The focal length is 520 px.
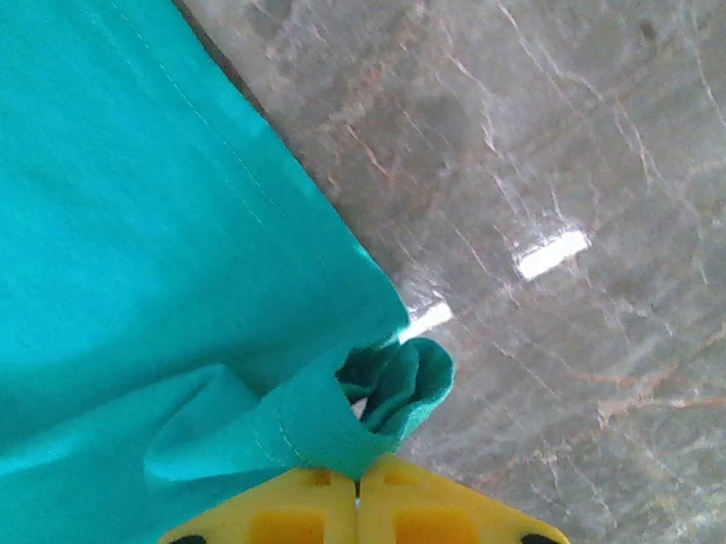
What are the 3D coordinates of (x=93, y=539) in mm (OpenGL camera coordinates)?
(-83, -82, -155)

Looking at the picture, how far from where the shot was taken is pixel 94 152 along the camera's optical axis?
0.431 ft

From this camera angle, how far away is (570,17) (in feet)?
0.392

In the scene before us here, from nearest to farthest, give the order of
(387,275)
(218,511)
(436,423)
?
(218,511)
(387,275)
(436,423)

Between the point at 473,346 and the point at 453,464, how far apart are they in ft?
0.167

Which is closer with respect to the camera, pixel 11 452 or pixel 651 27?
pixel 651 27

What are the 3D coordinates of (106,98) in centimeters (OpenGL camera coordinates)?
(-6.3, 4.2, -12.6)

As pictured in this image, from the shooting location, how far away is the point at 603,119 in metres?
0.130

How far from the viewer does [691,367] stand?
16.4cm

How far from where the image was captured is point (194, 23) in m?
0.120

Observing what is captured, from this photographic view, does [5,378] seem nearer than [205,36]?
No

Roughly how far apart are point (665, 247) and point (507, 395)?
6.5 centimetres

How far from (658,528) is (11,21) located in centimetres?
26.4

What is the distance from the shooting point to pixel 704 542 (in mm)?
201

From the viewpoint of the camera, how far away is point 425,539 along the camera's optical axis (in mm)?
71

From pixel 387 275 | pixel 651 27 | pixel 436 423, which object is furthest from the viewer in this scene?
pixel 436 423

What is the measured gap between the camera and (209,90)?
12.6 cm

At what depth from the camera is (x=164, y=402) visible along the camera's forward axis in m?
0.148

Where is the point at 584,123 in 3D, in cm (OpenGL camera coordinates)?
(5.6, 3.7, -13.0)

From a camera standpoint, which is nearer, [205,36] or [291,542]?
[291,542]

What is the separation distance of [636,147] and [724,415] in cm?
10.4

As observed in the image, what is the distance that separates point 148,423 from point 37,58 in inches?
3.94

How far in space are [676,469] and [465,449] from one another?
0.078 meters
